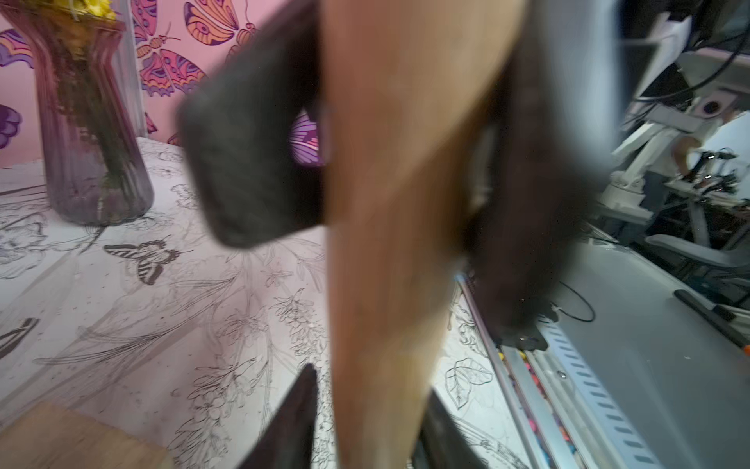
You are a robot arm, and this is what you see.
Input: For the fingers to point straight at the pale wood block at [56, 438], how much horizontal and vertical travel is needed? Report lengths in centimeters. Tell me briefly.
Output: Jog 16.0 cm to the left and 6.6 cm down.
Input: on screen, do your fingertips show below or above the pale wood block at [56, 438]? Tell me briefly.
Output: In the image, the fingertips are above the pale wood block at [56, 438].
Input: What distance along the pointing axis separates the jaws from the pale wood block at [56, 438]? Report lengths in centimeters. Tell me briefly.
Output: Roughly 1.4 cm ahead of the tips.
